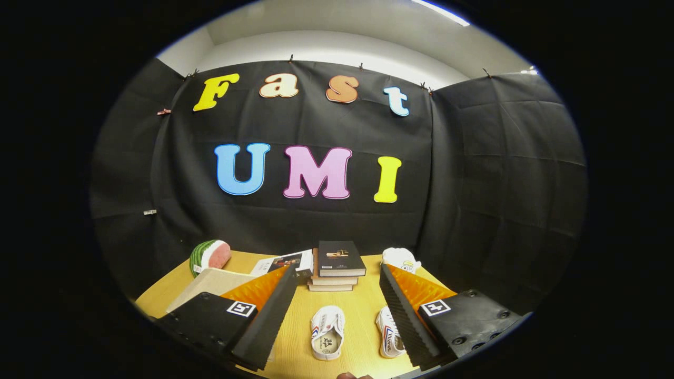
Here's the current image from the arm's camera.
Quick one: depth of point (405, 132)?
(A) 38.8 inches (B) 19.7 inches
A
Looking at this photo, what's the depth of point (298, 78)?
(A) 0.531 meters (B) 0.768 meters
B
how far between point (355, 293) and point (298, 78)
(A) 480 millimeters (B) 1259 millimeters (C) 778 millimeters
B
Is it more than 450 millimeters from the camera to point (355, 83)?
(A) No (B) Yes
B
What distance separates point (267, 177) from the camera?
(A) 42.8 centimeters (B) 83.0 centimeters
B
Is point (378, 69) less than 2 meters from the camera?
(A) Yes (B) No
A
